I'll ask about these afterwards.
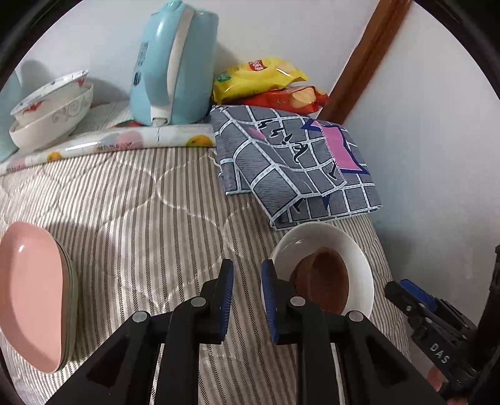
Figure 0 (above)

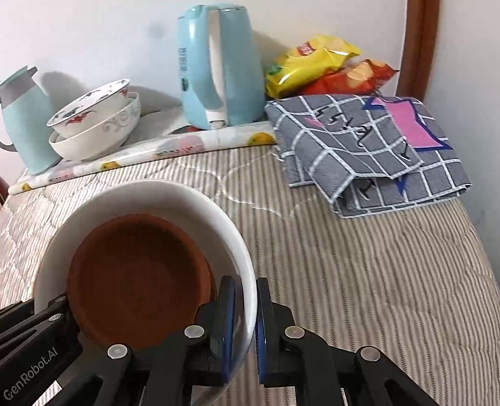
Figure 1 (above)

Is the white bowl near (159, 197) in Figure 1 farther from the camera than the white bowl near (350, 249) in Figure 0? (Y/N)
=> N
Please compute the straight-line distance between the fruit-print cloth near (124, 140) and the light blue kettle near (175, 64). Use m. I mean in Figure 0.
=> 0.125 metres
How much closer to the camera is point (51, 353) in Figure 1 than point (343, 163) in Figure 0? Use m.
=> 0.229 metres
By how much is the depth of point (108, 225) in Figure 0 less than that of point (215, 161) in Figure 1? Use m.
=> 0.179 metres
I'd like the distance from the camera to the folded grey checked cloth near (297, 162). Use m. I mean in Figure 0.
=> 0.252 metres
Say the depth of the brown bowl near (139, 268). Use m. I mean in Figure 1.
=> 0.115 metres
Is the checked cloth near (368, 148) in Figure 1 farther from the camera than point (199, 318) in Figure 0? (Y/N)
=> Y
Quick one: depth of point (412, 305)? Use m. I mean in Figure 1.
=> 0.195 metres
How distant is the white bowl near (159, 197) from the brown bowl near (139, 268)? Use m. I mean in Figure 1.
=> 0.040 metres
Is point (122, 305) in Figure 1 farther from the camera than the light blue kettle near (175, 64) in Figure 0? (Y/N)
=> N
